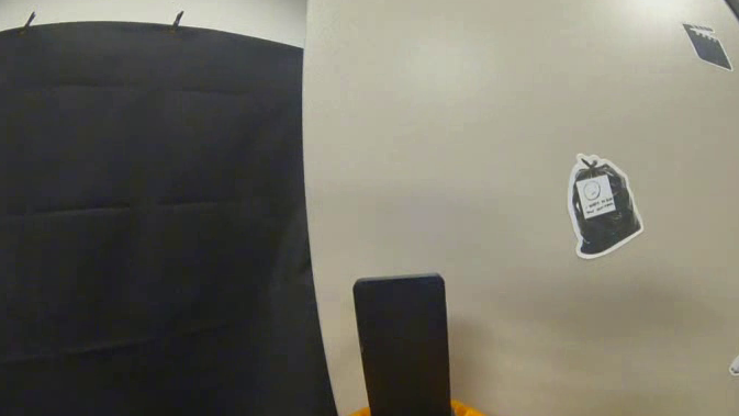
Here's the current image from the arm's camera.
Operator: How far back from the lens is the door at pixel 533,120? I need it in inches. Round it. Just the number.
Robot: 8
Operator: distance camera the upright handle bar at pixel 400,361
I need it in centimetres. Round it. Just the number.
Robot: 12
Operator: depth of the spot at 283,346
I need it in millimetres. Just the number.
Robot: 1107
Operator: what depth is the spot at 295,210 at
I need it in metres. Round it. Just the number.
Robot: 1.29
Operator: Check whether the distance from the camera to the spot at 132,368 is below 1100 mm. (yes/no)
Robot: yes
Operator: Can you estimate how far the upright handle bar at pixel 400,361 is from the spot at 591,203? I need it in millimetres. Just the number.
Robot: 156
